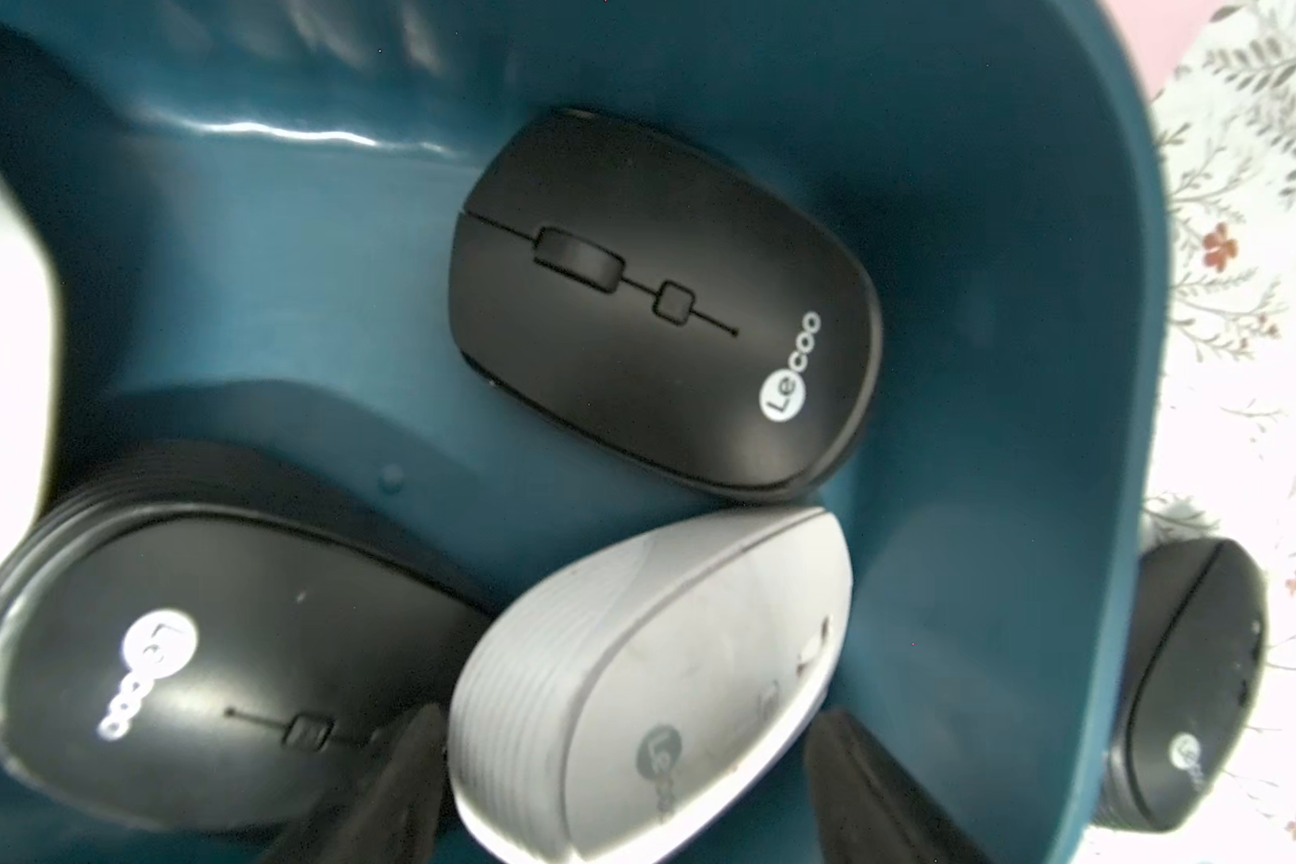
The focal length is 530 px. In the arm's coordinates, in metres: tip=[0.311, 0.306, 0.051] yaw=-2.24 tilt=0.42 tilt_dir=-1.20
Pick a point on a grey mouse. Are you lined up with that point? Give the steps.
Grey mouse: pixel (653, 708)
Spot straight below the gripper: (636, 737)
Gap right in the image ≈ 0.001 m
Gap up in the image ≈ 0.010 m
Image right, in the arm's axes = (cos(yaw), sin(yaw)) = (cos(-2.24), sin(-2.24)) = (-0.620, -0.784)
Image up, in the arm's axes = (-sin(yaw), cos(yaw)) = (0.784, -0.620)
Move = gap right × image right + gap up × image up = 0.001 × (-0.620, -0.784) + 0.010 × (0.784, -0.620) = (0.007, -0.007) m
Target = tip + move = (0.311, 0.306) + (0.007, -0.007) = (0.318, 0.299) m
Distance to move = √(0.007² + (-0.007)²) = 0.010 m
Lined up (within 0.02 m)? 0.010 < 0.02, so yes
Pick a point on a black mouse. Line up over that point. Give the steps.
Black mouse: pixel (224, 668)
Spot straight below the gripper: (636, 737)
Gap right in the image ≈ -0.066 m
Gap up in the image ≈ 0.016 m
Image right, in the arm's axes = (cos(yaw), sin(yaw)) = (cos(-2.24), sin(-2.24)) = (-0.620, -0.784)
Image up, in the arm's axes = (-sin(yaw), cos(yaw)) = (0.784, -0.620)
Move = gap right × image right + gap up × image up = -0.066 × (-0.620, -0.784) + 0.016 × (0.784, -0.620) = (0.053, 0.042) m
Target = tip + move = (0.311, 0.306) + (0.053, 0.042) = (0.364, 0.348) m
Distance to move = √(0.053² + 0.042²) = 0.068 m
Lined up before the move (within 0.02 m)? 0.068 ≥ 0.02, so no
